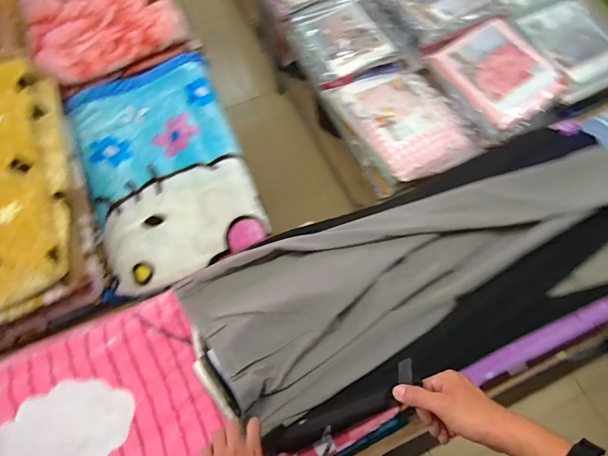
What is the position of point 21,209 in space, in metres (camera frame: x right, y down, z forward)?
(-0.622, -0.038, 0.937)

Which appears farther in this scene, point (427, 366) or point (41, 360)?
point (41, 360)

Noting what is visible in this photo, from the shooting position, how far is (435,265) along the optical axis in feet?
2.504

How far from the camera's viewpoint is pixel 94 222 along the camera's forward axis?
108.6 centimetres

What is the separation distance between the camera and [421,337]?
0.747 metres

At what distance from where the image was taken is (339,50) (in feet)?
4.331

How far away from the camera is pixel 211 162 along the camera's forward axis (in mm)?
1124

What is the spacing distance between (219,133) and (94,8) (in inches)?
23.85

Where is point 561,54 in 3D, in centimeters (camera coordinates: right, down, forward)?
(75.7, -50.8, 113.7)

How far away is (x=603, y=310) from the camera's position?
0.792 meters

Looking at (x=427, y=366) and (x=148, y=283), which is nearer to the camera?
(x=427, y=366)

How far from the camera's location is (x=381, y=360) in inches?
29.42

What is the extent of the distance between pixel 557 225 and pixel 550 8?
790 mm

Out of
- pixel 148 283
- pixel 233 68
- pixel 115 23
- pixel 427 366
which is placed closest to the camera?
pixel 427 366

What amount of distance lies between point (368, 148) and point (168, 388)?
2.690 ft

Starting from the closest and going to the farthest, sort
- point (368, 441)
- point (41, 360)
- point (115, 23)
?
point (368, 441) → point (41, 360) → point (115, 23)

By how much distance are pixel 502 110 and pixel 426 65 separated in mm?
300

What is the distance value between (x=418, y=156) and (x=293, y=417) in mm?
770

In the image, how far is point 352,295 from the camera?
772 millimetres

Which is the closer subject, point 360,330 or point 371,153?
point 360,330

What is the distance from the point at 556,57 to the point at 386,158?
59.4 centimetres

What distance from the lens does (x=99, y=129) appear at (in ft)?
4.036

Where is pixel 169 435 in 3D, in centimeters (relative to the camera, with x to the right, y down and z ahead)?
(-28.1, 44.0, 83.8)
